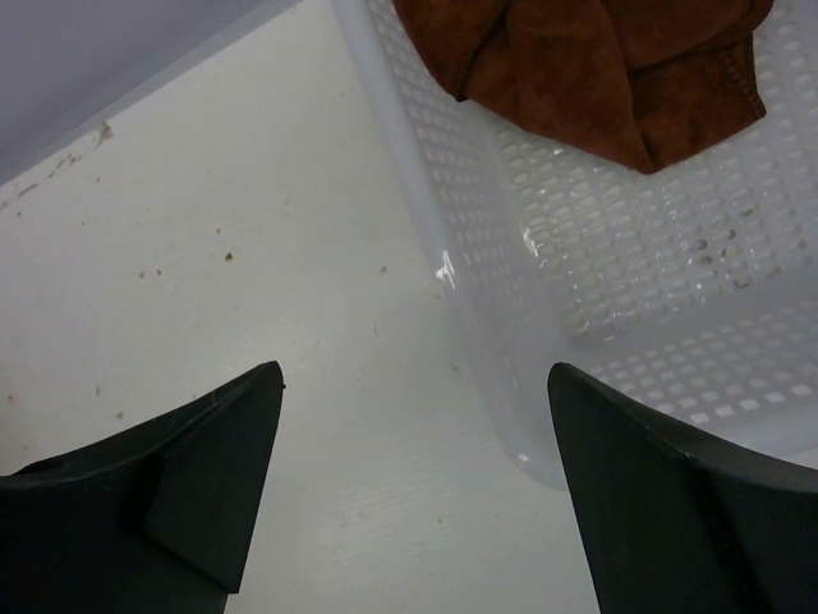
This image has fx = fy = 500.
Operator: Estimate how much forward motion is left before the fingertips draw level with the rust-brown towel at (601,64).
Robot: Approx. 16.2 cm.
Operator: In which direction and by how much should the end effector translate sideways to align with the rust-brown towel at (601,64)?
Robot: 8.8 cm right.
